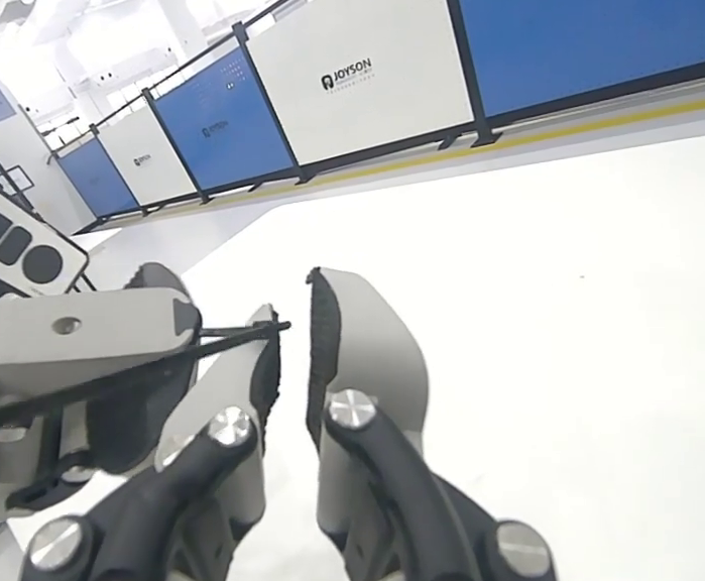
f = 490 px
Input: How far is the spot at pixel 63,11 from where the picture was taken? Tell me briefly.
Output: The depth is 18.2ft.
Input: distance camera the spot at pixel 480,217
Tell me briefly.
Output: Approximately 1.5ft.
Input: Say which is nearer to the lens: the spot at pixel 589,199 or the spot at pixel 234,84. Tell me briefly.
Output: It's the spot at pixel 589,199.
Input: I need to know which of the spot at pixel 247,91 and the spot at pixel 509,136 is farther from the camera. Tell me briefly.
Output: The spot at pixel 247,91, by depth.
